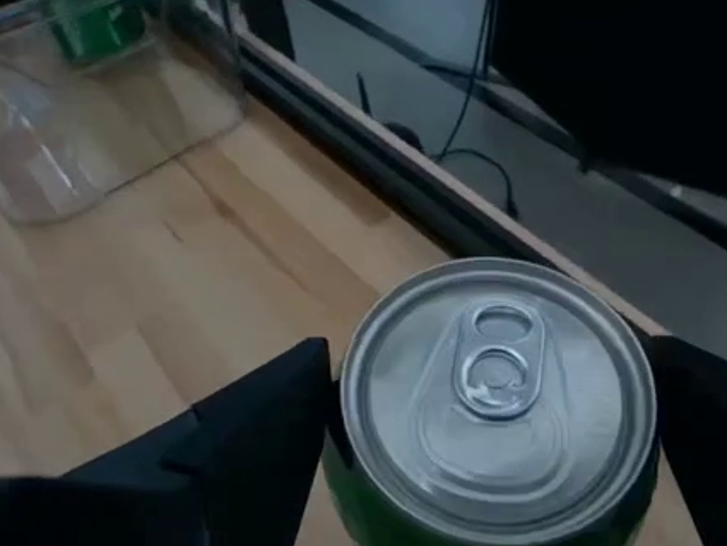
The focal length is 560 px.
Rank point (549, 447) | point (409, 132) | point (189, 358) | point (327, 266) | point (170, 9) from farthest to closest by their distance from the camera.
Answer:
point (409, 132), point (170, 9), point (327, 266), point (189, 358), point (549, 447)

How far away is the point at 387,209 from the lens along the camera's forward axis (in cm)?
29.1

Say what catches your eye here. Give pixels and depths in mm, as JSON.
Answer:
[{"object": "green can", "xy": [496, 409], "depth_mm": 87}]

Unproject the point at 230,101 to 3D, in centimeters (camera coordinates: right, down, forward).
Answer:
(-8.4, -10.9, 36.3)

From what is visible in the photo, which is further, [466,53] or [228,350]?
[466,53]

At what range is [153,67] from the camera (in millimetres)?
397

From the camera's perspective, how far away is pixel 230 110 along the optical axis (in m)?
0.358

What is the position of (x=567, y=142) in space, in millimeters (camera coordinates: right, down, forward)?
(589, -376, 1541)

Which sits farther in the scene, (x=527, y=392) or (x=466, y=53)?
(x=466, y=53)

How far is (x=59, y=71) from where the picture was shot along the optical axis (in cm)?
40.1

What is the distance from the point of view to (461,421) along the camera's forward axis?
0.089 metres

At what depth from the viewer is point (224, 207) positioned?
11.93 inches

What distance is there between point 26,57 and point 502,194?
3.999 ft

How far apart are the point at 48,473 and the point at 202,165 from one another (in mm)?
174

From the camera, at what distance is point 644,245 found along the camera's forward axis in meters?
1.318

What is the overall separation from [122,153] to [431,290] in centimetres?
29.0

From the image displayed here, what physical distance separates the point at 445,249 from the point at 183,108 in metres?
0.202

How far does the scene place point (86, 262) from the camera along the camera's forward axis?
0.942 ft
